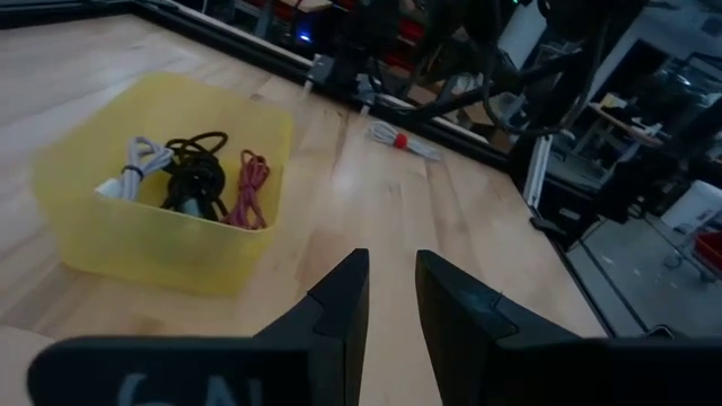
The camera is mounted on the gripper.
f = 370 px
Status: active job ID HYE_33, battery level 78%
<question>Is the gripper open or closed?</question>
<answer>The gripper is open, with a gap between its fingers.</answer>
<question>From where this photo was taken, how far away is the surface at (600,159)? Roughly is fine.</question>
<answer>approximately 148 inches</answer>
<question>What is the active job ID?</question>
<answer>HYE_33</answer>
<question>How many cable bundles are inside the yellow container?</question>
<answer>Three</answer>
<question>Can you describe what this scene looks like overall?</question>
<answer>A wooden tabletop holds a translucent yellow container with bundled cables inside, and another pale cable bundle lies on the table outside it. Two dark gripper fingers reach in from the bottom edge. Dark equipment and a cluttered room are visible in the background.</answer>
